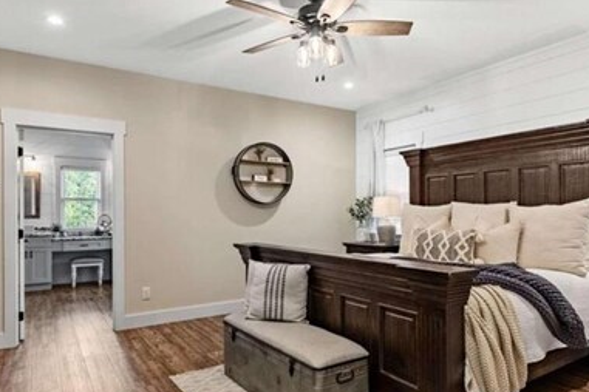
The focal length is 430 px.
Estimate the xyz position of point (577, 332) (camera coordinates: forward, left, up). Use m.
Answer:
(2.61, -1.78, -0.86)

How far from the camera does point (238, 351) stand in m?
3.04

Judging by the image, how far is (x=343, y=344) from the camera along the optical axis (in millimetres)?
2482

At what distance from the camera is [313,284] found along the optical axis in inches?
121

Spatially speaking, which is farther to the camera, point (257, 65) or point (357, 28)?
point (257, 65)

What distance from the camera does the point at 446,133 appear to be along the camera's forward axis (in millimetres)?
5015

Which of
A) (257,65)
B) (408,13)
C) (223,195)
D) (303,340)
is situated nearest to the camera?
(303,340)

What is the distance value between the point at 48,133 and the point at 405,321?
719 centimetres

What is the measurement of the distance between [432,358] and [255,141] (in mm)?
3985

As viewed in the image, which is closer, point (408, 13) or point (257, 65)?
point (408, 13)

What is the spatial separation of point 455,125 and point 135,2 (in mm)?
3529

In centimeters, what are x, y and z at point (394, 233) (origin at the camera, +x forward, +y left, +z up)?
(537, -128, -48)

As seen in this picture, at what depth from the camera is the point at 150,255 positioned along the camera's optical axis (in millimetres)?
4817

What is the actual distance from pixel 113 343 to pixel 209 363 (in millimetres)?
1193

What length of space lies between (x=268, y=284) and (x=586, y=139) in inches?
117

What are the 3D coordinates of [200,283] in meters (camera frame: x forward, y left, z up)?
(5.12, 1.10, -1.04)

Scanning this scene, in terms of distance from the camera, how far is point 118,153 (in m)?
4.66

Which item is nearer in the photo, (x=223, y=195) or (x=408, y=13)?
(x=408, y=13)

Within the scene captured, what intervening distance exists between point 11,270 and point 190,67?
2.64 meters

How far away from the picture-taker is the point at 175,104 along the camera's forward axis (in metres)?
5.04

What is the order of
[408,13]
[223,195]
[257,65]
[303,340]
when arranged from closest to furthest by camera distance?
[303,340] → [408,13] → [257,65] → [223,195]

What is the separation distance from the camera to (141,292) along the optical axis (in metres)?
4.72

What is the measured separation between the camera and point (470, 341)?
2.18 metres
